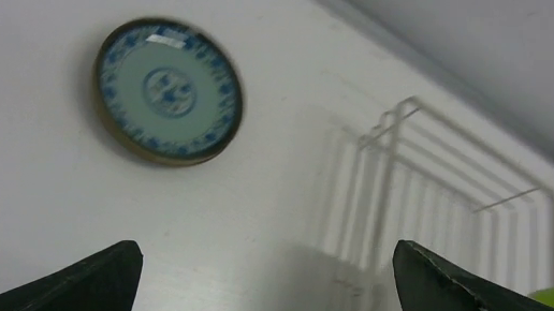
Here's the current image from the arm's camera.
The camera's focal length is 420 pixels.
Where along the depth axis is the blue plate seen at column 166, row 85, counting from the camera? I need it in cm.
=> approx. 41.2cm
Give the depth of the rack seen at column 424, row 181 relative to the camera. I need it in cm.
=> approx. 59.4cm
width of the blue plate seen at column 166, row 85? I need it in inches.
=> approx. 5.6in
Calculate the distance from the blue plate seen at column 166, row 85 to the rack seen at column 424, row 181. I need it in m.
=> approx. 0.376m
